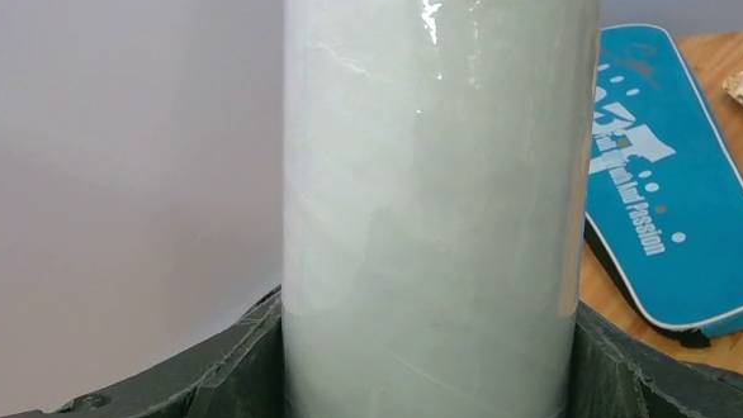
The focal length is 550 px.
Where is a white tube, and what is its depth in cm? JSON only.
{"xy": [444, 19], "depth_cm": 8.3}
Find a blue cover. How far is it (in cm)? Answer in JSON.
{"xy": [682, 245], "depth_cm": 43.5}
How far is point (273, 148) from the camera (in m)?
0.694
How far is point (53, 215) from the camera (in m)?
0.562
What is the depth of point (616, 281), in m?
0.448
